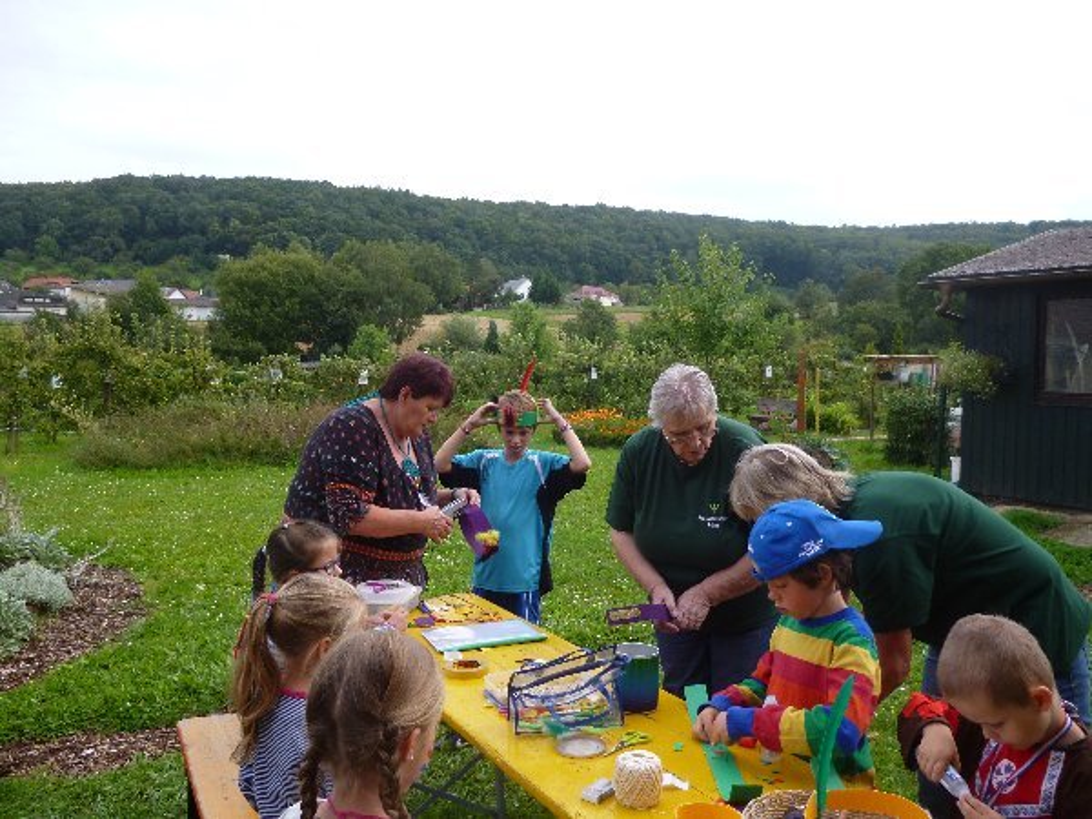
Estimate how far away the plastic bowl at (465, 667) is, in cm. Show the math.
Opposite edges: (443, 668), (486, 668)
Real size parallel to the image plane ≈ 13.8 cm
Apparent size = 486 − 443 = 43 px
Focal length ≈ 990 px
Distance from the camera = focal length × real size ÷ apparent size = 990 × 13.8 ÷ 43 = 317.7 cm
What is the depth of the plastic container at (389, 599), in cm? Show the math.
Opposite edges: (357, 593), (422, 590)
Real size parallel to the image plane ≈ 21.2 cm
Apparent size = √((422 − 357)² + (593 − 590)²) = 65 px
Distance from the camera = focal length × real size ÷ apparent size = 990 × 21.2 ÷ 65 = 322.9 cm
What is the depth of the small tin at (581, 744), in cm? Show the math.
Opposite edges: (554, 744), (606, 744)
Real size parallel to the image plane ≈ 13.2 cm
Apparent size = 606 − 554 = 52 px
Distance from the camera = focal length × real size ÷ apparent size = 990 × 13.2 ÷ 52 = 251.3 cm
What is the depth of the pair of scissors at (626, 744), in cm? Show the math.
Opposite edges: (606, 753), (650, 738)
Real size parallel to the image plane ≈ 11.9 cm
Apparent size = √((650 − 606)² + (753 − 738)²) = 46 px
Distance from the camera = focal length × real size ÷ apparent size = 990 × 11.9 ÷ 46 = 256.1 cm
